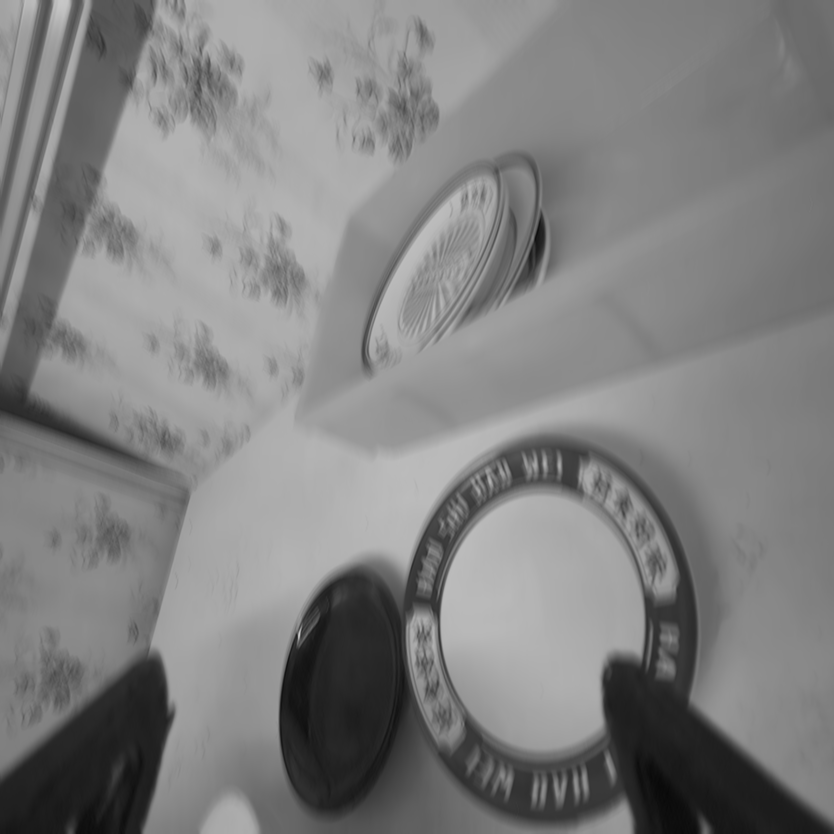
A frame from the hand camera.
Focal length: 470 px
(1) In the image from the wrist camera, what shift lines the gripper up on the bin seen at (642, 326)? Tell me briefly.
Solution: Go 13cm to the right and 2cm up.
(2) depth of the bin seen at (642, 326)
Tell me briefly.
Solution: It's roughly 23cm from the lens.
